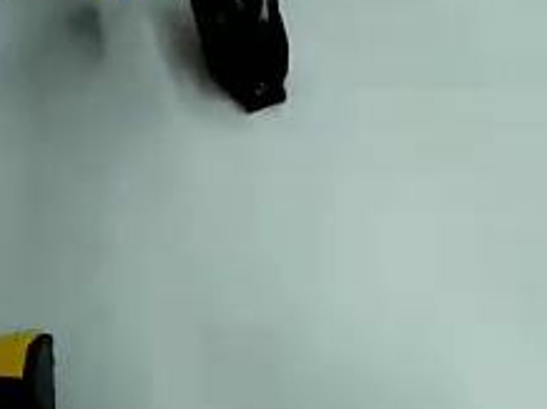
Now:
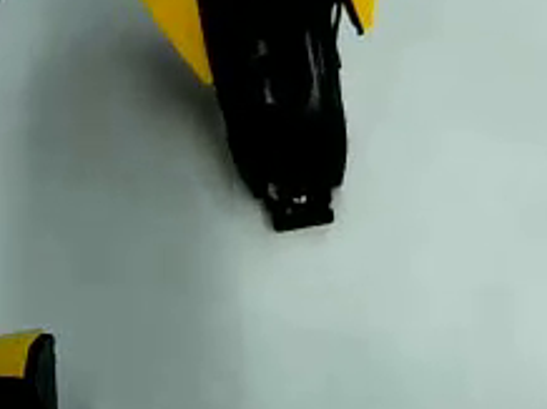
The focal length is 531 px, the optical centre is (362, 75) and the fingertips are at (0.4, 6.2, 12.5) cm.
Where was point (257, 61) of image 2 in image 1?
out of view
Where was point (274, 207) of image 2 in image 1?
[243, 97]
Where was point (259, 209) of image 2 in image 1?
[231, 100]
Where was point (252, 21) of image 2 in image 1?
out of view
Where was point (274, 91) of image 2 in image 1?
[242, 0]
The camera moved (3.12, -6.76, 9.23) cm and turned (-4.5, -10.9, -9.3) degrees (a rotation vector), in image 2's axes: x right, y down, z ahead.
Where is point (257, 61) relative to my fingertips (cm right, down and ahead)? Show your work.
In image 1: out of view, so can't triangulate
Estimated depth ~ 18.2 cm
Right of the camera = (x - centre x) * depth / focal length = (257 - 362) * 18.2 / 531 = -3.6 cm
Down from the camera = (y - centre y) * depth / focal length = (61 - 75) * 18.2 / 531 = -0.5 cm
Offset = (right, down, depth) - fingertips = (-3.6, -0.5, 18.2) - (0.4, 6.2, 12.5) = (-4.0, -6.7, 5.7) cm
If I closed now, would that point be between the fingertips? no
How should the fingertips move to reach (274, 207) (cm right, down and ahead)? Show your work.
In image 1: (243, 97)
Lens distortion: small
With the camera's turn undone = (243, 97) rotated by (4.5, 10.9, 9.3) degrees = (347, 44)
Parallax in y = 44 - 207 = -163 px
Pixels from centre = 44 - 75 = -31 px
Depth = (focal length * move down - pixels from centre * move ahead) / parallax = (531 * (-6.76) - (-31) * 9.23) / (-163) = (-3589.56 - (-286.13)) / (-163) = -3303.43 / (-163) = 20.3 cm
Right of the camera ~ -3.5 cm
Down from the camera ~ 5.2 cm
Offset = (right, down, depth) - fingertips = (-3.5, 5.2, 20.3) - (0.4, 6.2, 12.5) = (-3.9, -1.0, 7.8) cm
If I closed now, would that point be between the fingertips? no
